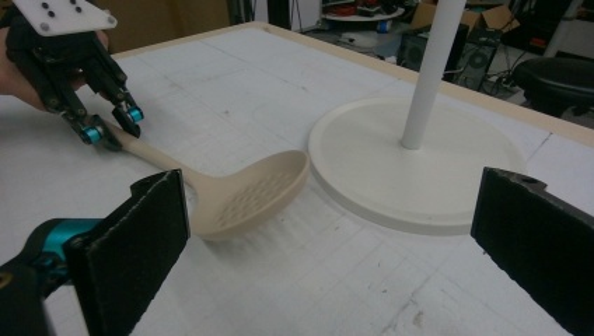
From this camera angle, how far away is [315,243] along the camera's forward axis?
0.756 feet

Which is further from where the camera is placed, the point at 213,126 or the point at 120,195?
the point at 213,126

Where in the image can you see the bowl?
(252, 192)

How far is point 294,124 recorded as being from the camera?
1.189 feet

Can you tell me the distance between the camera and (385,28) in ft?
8.680

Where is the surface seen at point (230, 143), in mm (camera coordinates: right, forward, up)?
(-73, 334, 26)

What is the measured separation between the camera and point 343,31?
2724mm

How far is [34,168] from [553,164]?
20.38 inches

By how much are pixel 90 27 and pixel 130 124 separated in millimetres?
95

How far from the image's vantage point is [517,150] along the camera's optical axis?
0.965ft

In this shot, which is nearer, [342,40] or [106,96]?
[106,96]

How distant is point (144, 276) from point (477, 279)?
0.705ft

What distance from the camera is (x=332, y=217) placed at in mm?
249

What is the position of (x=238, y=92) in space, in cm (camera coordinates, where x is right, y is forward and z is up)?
(-8.2, 43.4, 10.8)

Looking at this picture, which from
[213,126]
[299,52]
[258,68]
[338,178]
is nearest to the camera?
[338,178]

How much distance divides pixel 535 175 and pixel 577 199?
0.035m

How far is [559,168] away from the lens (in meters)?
0.290

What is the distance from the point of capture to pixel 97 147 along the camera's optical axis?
0.333 meters
